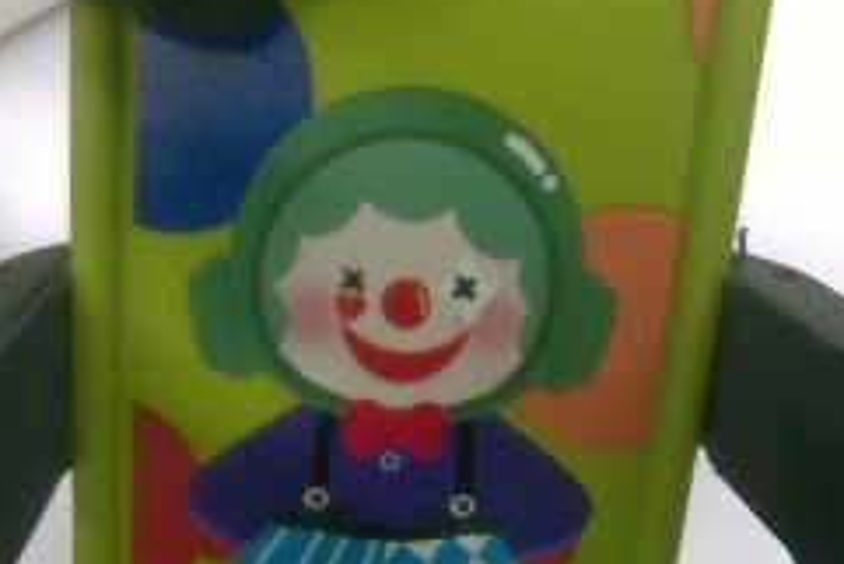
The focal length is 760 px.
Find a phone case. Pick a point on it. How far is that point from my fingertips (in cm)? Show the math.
Where the fingertips would meet: at (374, 275), depth: about 11.2 cm
Phone case: at (404, 187), depth: about 7.6 cm
Ahead = object depth - fingertip depth = 7.6 - 11.2 = -3.6 cm
Right of the fingertips: about 0.0 cm
Down from the fingertips: about -1.1 cm
Total distance = sqrt(ahead^2 + right^2 + down^2) = sqrt((-3.6)^2 + 0.0^2 + (-1.1)^2) = 3.8 cm
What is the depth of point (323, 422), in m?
0.08
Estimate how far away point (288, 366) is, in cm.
8.0
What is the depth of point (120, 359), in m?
0.08
